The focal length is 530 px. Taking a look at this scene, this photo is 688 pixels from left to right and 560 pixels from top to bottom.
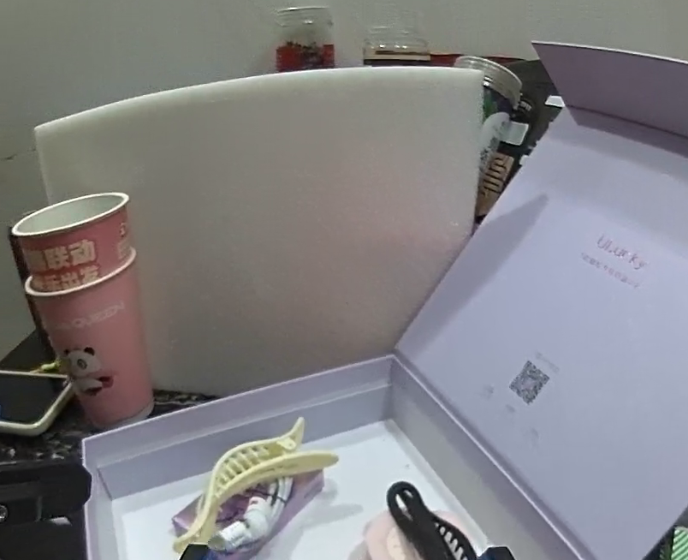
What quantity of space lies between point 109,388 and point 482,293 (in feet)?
0.91

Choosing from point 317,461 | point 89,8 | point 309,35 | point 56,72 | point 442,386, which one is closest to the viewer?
point 317,461

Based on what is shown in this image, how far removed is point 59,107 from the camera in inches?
24.28

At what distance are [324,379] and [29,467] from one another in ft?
0.79

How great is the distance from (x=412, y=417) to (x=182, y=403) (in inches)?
7.71

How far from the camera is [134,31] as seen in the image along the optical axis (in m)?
0.56

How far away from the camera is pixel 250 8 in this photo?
1.710ft

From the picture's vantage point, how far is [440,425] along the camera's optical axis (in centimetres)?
31.9

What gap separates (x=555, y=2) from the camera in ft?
1.49

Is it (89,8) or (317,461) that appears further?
(89,8)

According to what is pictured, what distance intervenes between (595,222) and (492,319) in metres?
0.09

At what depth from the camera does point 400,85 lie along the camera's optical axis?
30.9 centimetres

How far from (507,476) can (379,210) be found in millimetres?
185

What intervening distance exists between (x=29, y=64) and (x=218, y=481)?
0.65 m

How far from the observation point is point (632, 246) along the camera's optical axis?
25.9cm

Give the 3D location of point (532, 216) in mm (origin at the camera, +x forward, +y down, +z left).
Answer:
(325, -45, -120)

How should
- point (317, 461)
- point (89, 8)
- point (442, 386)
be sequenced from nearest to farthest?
1. point (317, 461)
2. point (442, 386)
3. point (89, 8)

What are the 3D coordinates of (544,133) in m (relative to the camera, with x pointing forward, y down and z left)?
(0.378, -0.120, -0.151)

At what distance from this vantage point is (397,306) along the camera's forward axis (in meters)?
0.37

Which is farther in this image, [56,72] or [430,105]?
[56,72]

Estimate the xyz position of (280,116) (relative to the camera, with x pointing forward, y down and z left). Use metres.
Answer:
(0.327, -0.107, 0.040)

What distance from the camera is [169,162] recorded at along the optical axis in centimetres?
35.5

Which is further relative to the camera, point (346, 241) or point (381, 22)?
point (381, 22)
